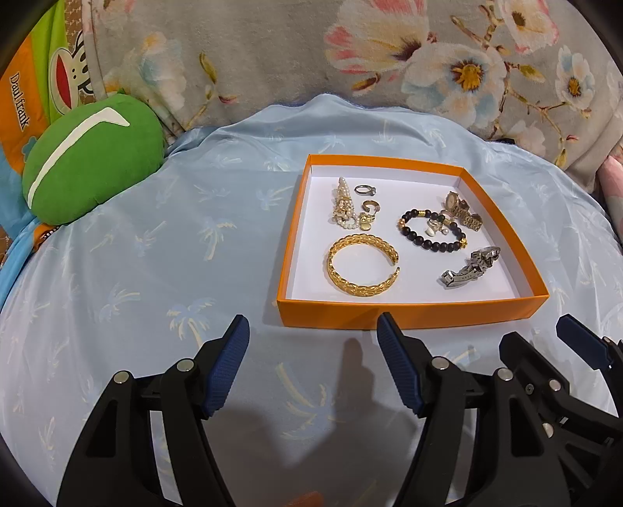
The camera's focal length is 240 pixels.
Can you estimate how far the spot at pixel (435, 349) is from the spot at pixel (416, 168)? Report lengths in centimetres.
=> Around 22.3 cm, point to point.
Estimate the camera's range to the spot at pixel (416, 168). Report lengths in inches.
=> 10.5 in or so.
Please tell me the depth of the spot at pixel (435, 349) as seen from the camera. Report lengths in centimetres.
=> I'd estimate 13.1 cm.
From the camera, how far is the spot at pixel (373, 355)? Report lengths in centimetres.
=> Estimated at 13.2 cm.
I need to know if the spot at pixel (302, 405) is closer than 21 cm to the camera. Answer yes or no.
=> yes
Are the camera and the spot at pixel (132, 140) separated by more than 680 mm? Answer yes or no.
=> no
